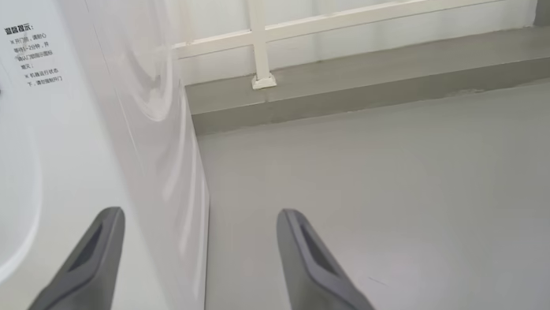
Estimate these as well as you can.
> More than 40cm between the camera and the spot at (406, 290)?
yep
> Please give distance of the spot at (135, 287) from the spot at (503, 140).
roughly 93.8cm
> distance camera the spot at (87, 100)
Depth: 29.6cm.
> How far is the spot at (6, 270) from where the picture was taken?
It's roughly 38.2cm from the lens.
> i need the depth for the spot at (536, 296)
It's roughly 64.4cm from the lens.
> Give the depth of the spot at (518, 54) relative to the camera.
The camera is 126.4cm from the spot at (518, 54).
